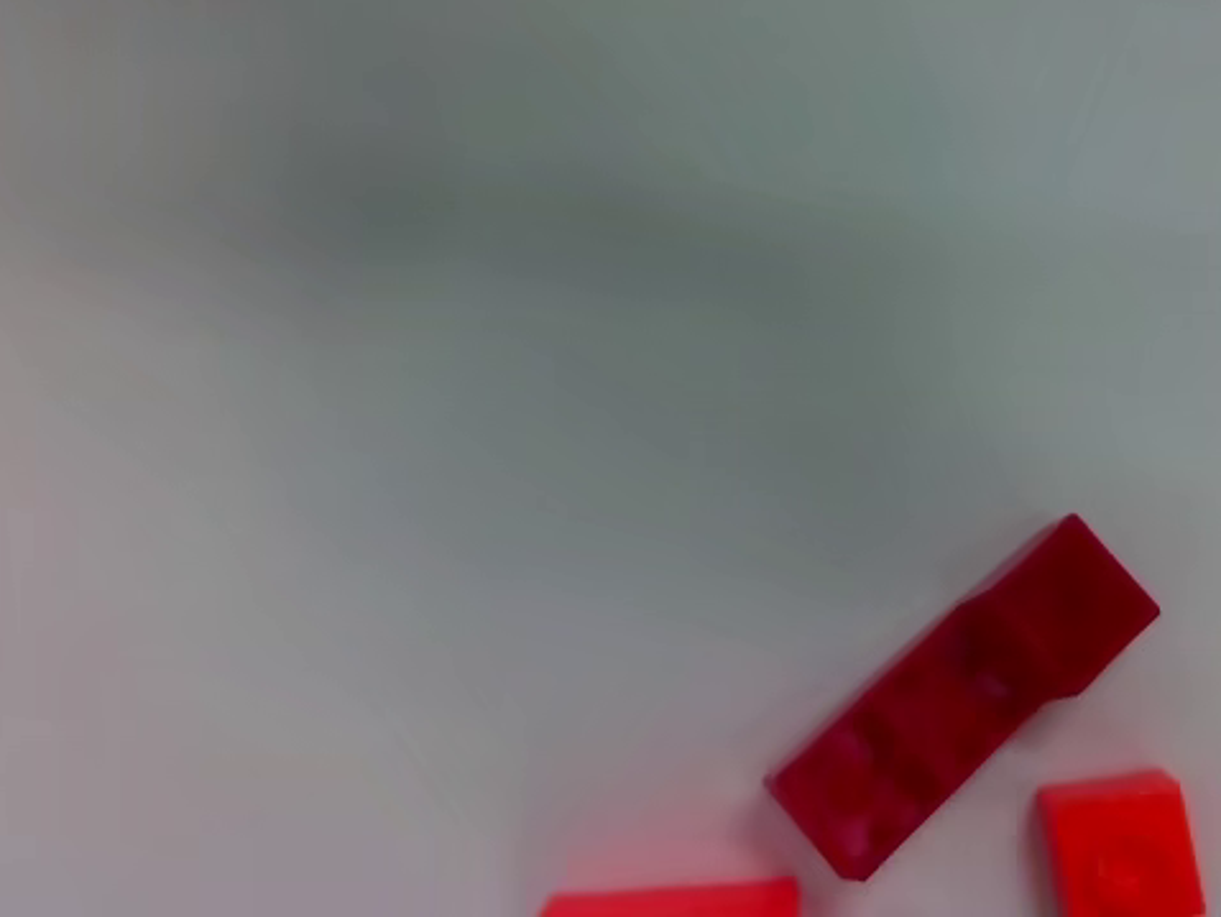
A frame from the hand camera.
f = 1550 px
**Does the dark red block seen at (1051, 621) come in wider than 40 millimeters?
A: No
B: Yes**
A

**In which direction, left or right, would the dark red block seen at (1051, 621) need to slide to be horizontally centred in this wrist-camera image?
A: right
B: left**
B

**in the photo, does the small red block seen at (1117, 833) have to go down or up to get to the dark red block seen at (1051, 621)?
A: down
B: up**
B

